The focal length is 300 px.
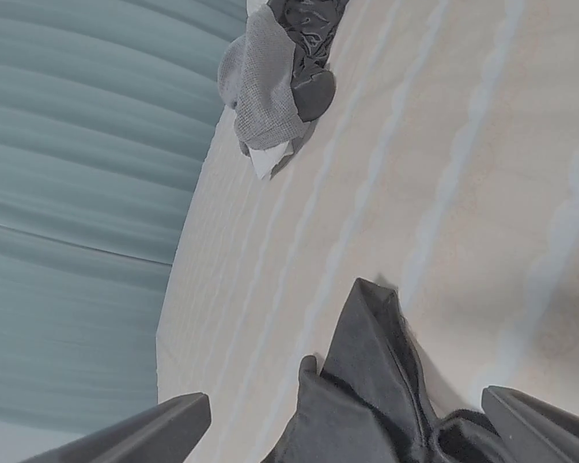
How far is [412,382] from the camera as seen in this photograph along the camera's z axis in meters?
0.137

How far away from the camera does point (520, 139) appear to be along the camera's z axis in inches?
4.93

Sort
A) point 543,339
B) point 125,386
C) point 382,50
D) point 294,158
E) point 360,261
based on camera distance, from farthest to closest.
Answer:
point 125,386 > point 294,158 > point 382,50 > point 360,261 > point 543,339

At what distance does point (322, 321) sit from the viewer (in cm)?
24.2

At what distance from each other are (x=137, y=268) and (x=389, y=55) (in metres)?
1.689

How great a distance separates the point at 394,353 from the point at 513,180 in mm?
113

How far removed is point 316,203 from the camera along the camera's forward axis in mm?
301

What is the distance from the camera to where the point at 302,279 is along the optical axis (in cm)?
28.6

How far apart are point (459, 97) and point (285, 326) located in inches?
9.97

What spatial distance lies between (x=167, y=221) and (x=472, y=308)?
5.348ft

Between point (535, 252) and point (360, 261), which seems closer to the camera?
point (535, 252)

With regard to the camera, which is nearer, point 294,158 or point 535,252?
point 535,252

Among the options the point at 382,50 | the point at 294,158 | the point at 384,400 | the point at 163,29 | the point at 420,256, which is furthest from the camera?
the point at 163,29

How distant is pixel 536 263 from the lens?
4.21 inches

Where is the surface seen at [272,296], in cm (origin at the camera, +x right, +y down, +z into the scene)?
(-2.0, 7.3, 33.8)

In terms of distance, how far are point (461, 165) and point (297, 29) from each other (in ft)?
1.116

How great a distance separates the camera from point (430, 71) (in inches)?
7.74

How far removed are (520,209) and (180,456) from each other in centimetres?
17.2

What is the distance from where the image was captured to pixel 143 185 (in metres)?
1.471

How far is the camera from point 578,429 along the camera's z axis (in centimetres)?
4.0

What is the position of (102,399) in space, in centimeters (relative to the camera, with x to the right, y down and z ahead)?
(-135.4, 113.6, 177.2)

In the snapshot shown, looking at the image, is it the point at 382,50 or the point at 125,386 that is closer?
the point at 382,50

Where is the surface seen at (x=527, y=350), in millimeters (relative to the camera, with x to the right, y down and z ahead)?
(104, 53, 100)
